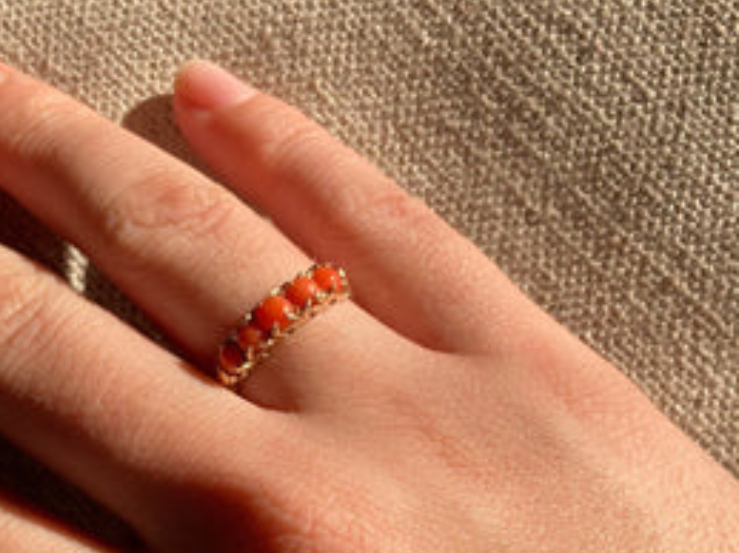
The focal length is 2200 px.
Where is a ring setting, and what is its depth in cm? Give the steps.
Location: (278, 317)
Edges: (218, 371), (340, 269)
Size in the image = √((340 - 218)² + (371 - 269)²) = 159 px
True size ≈ 2.0 cm
Distance = focal length × true size / size in the image = 2200 × 2.0 / 159 = 27.7 cm
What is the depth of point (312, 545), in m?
0.269
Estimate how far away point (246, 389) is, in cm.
27.9
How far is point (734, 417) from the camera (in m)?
0.295
